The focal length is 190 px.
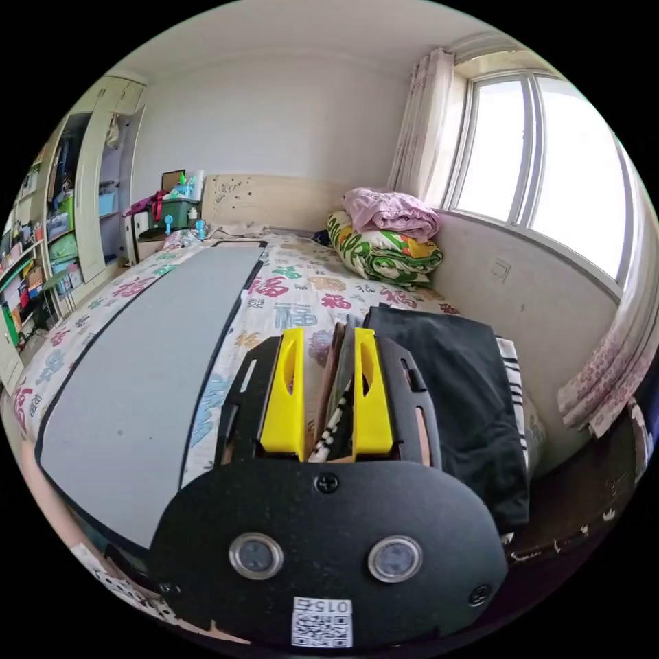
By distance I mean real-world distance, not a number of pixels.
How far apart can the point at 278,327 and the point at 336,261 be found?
105.4cm

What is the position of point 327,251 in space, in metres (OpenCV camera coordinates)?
(-0.016, -0.776, 1.725)

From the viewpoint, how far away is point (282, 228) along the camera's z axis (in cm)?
210.6

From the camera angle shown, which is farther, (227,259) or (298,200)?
(298,200)

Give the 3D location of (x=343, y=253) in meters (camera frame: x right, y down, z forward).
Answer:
(0.102, -0.585, 1.334)

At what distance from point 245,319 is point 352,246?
2.968 ft

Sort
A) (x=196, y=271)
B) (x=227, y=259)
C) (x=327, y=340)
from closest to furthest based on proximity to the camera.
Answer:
(x=327, y=340) → (x=196, y=271) → (x=227, y=259)

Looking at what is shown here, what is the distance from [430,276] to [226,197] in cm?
239.6

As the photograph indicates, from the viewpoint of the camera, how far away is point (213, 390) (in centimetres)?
38.7

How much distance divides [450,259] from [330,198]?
1.623 metres

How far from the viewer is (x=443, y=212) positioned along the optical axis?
3.792 ft

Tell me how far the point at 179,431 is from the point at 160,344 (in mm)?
289

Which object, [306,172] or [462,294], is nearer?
[462,294]

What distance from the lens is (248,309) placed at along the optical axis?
26.31 inches

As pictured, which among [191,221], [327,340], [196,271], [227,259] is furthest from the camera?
[191,221]

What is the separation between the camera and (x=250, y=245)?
1.440 metres

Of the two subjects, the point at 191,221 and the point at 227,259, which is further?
the point at 191,221

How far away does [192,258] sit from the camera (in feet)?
3.321

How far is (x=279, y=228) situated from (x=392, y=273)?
1585 millimetres

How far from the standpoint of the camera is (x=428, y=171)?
1.173m

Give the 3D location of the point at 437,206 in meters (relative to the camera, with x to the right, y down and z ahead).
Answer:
(0.970, -1.149, 1.360)

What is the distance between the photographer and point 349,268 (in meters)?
1.318

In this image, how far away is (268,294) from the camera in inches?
31.07
